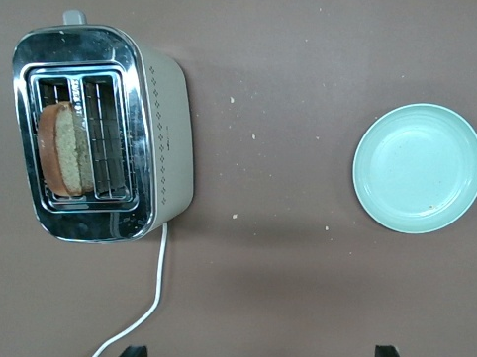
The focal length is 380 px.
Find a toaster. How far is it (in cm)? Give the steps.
Location: (124, 88)
Edge pixels: (93, 25), (117, 240)
Size in pixels = √((117 - 93)² + (240 - 25)²) = 216 px
Actual size ≈ 24.2 cm
Depth = focal length × actual size / size in pixels = 380 × 24.2 / 216 = 42.6 cm
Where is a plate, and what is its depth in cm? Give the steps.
Location: (419, 157)
Edge pixels: (419, 104), (419, 232)
Size in pixels = 232 - 104 = 128 px
Actual size ≈ 19.8 cm
Depth = focal length × actual size / size in pixels = 380 × 19.8 / 128 = 58.8 cm
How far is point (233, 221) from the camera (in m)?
0.635
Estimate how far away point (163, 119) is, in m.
0.480
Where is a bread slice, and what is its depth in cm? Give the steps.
Location: (62, 139)
Edge pixels: (56, 103), (70, 194)
Size in pixels = √((70 - 56)² + (194 - 103)²) = 92 px
Actual size ≈ 9.8 cm
Depth = focal length × actual size / size in pixels = 380 × 9.8 / 92 = 40.5 cm
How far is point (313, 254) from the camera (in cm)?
64.0
